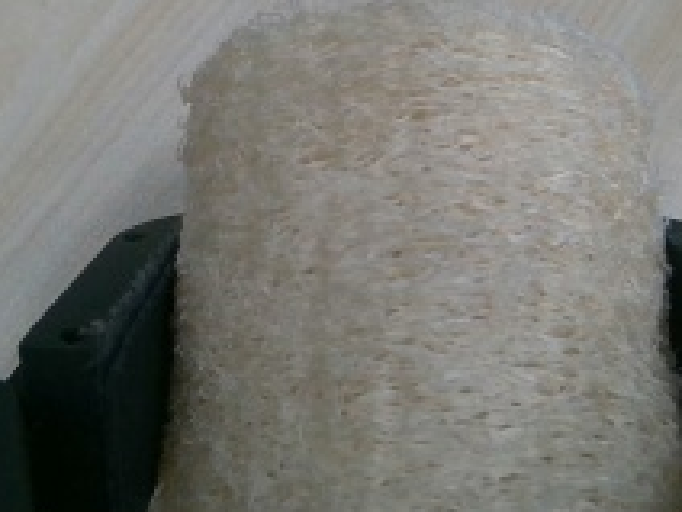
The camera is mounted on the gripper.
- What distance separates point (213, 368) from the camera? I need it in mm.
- 63 mm
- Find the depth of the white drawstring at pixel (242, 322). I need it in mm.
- I don't see a white drawstring.
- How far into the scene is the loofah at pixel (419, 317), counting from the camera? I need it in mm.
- 56 mm
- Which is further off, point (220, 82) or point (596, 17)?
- Point (596, 17)
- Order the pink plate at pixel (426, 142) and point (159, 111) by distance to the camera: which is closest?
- I don't see a pink plate.
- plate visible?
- No
